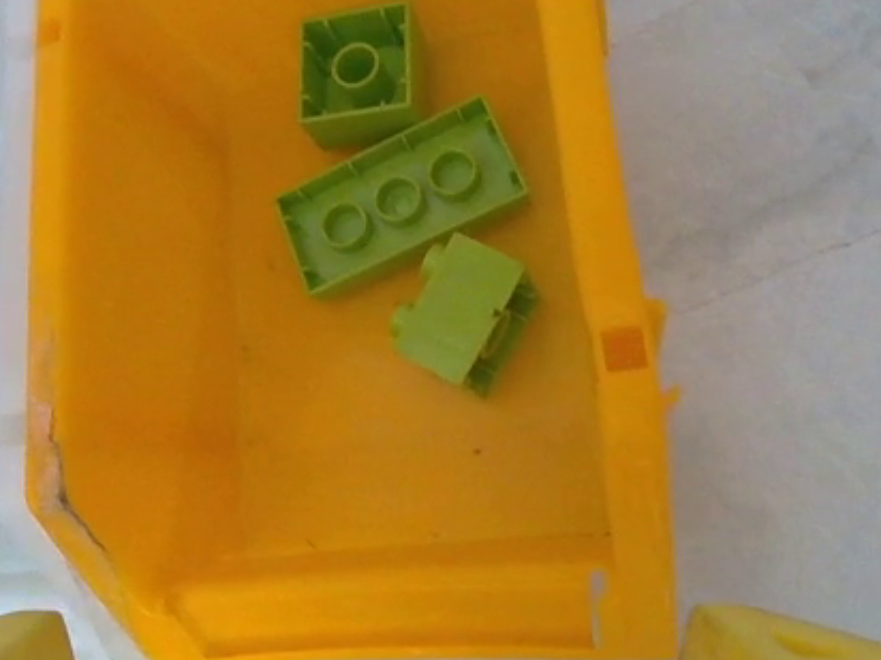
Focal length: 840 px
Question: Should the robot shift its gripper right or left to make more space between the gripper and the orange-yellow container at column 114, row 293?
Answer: right

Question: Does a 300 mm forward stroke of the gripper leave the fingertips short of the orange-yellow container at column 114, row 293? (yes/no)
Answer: no

